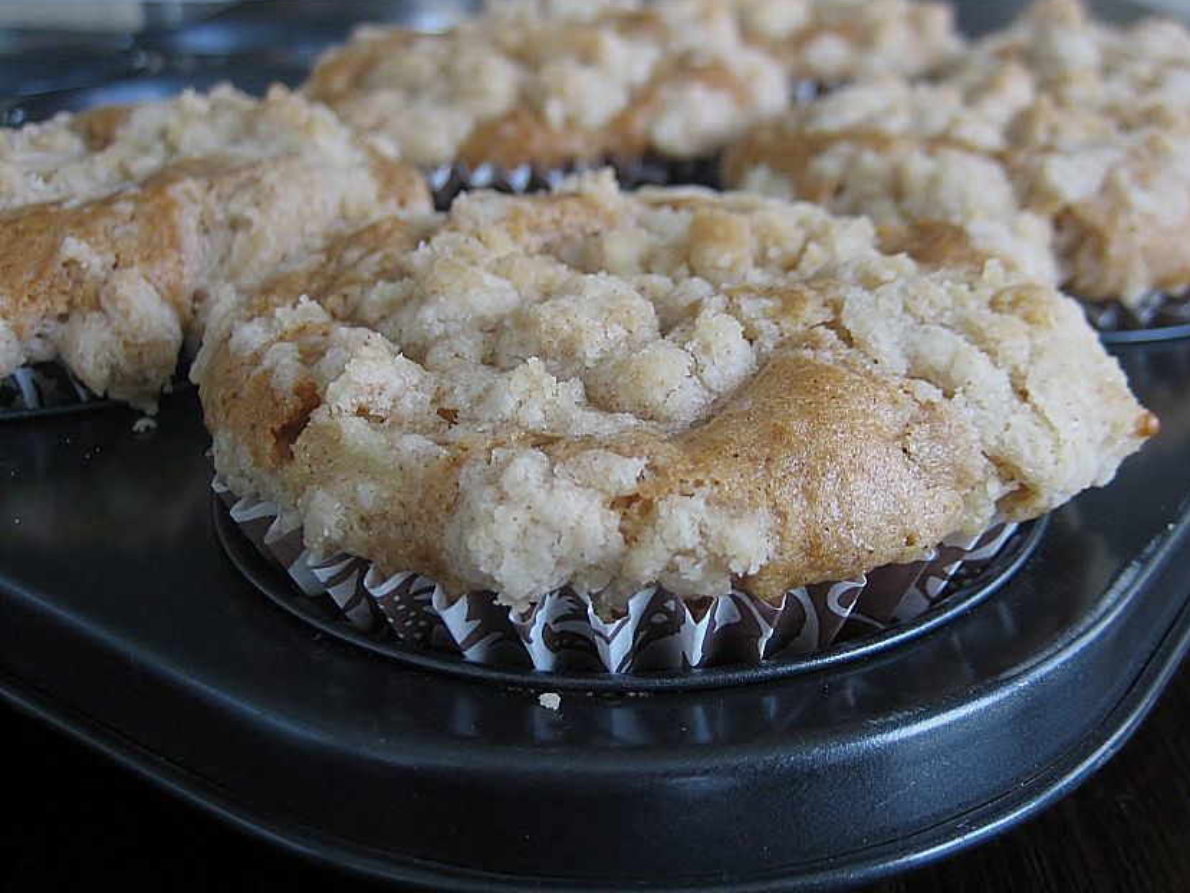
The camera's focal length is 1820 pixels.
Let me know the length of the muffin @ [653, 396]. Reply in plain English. It comes to about 0.082 meters.
